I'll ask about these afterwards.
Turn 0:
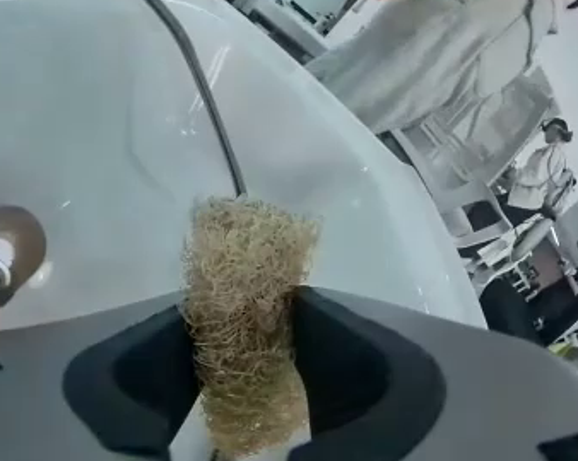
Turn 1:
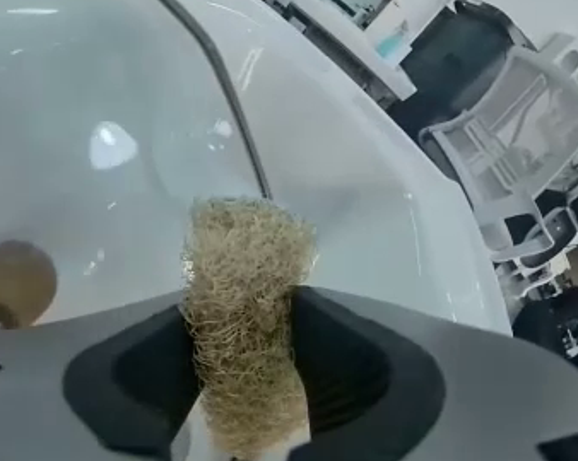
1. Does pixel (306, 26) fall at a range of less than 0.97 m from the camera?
yes
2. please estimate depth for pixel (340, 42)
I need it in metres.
0.611
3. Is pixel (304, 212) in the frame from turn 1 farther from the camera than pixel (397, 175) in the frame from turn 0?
no
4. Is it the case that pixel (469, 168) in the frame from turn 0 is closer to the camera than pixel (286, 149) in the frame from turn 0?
no
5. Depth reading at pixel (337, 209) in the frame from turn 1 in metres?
0.246
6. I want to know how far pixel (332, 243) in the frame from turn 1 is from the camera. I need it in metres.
0.244
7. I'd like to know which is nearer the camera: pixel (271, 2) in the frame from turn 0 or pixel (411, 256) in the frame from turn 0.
pixel (411, 256) in the frame from turn 0
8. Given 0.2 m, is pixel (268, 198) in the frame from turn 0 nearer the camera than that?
no
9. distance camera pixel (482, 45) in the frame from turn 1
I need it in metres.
0.837
